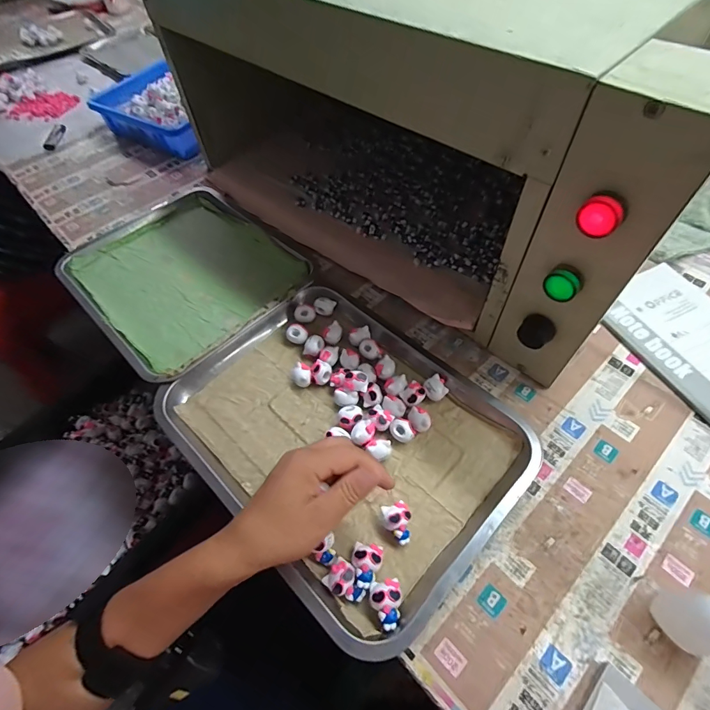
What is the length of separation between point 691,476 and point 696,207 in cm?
39.5

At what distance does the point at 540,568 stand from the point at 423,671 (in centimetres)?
13.0

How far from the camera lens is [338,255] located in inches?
21.86

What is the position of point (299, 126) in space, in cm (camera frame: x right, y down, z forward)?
(-9.5, -38.9, 68.6)

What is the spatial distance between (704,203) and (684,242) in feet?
0.23

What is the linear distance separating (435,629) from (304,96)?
2.456 ft

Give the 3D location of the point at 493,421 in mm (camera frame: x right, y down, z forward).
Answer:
(145, 70, 408)

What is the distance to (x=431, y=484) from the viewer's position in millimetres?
377

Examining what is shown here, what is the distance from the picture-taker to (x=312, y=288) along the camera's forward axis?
50.4cm

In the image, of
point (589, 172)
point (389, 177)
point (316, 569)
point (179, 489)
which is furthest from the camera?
point (389, 177)

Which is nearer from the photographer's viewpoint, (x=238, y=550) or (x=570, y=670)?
(x=238, y=550)

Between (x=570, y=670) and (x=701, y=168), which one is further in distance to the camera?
(x=570, y=670)

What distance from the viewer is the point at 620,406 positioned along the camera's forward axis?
1.374 ft

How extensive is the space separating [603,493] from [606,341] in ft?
0.61

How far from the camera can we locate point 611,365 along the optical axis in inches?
17.59

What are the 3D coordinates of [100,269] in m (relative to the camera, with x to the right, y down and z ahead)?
(-0.367, -0.122, 0.577)

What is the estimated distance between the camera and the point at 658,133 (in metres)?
0.23

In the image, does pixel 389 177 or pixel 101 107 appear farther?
pixel 101 107

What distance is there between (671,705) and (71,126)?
1247 mm

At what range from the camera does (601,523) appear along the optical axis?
1.168 feet

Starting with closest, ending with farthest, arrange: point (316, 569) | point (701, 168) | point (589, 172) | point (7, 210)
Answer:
point (701, 168)
point (589, 172)
point (316, 569)
point (7, 210)

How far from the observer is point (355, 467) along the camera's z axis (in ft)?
0.98

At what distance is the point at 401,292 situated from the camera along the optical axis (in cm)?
51.5
